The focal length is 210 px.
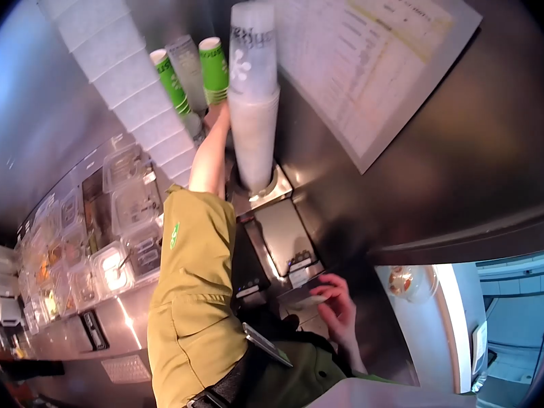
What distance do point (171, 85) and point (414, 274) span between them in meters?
0.661

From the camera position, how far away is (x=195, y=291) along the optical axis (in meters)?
0.160

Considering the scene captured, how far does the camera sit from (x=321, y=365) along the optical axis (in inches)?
8.35

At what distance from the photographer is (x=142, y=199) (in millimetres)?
577

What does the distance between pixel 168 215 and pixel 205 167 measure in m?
0.089

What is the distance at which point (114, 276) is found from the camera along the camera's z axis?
0.515 m

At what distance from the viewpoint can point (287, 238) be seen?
0.524 m

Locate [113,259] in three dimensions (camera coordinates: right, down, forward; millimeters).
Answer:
(-488, 170, 496)

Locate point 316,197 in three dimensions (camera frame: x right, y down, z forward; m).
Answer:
(0.124, -0.019, 0.574)

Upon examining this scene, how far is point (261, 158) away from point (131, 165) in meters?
0.458

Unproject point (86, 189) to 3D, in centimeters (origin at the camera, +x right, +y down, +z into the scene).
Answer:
(-92.6, -7.5, 73.9)

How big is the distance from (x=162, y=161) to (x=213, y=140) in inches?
3.87

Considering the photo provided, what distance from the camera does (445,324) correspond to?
9.69 inches

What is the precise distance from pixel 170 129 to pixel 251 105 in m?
0.132

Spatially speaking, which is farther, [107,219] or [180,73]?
[107,219]

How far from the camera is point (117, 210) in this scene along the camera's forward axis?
54.7cm

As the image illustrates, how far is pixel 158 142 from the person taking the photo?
0.915ft

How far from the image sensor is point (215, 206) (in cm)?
24.3

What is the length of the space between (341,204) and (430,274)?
304mm
